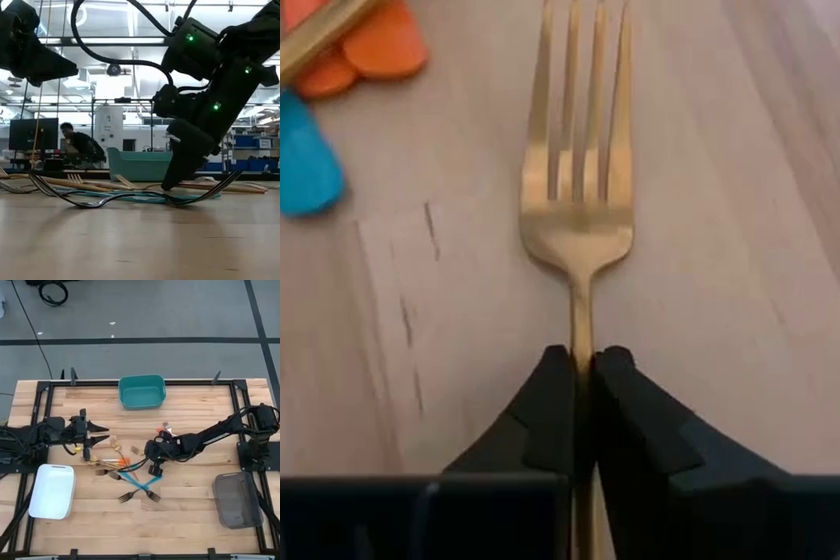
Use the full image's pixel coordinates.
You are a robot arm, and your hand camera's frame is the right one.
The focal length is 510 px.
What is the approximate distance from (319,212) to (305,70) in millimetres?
34

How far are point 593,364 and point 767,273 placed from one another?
48 millimetres

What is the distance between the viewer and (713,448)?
0.215 ft

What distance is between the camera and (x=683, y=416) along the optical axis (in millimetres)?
76

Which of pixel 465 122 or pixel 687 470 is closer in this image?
pixel 687 470

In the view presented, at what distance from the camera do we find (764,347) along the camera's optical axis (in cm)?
11.5

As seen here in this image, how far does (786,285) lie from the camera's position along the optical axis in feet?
0.388

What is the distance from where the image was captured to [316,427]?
102 millimetres

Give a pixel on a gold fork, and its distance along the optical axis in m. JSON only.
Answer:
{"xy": [579, 234], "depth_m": 0.115}

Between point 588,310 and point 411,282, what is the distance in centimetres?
3.9

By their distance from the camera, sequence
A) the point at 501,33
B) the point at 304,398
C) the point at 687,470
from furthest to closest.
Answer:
the point at 501,33 > the point at 304,398 > the point at 687,470

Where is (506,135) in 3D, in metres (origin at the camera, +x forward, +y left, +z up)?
(0.120, 0.013, 0.034)

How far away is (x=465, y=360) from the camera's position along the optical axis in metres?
0.107

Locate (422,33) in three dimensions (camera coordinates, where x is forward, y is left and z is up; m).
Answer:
(0.123, 0.034, 0.061)

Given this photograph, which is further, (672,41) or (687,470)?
(672,41)

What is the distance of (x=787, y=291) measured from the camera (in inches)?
4.65

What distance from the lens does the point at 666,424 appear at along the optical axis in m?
0.073

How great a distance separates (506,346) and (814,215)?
0.263 ft
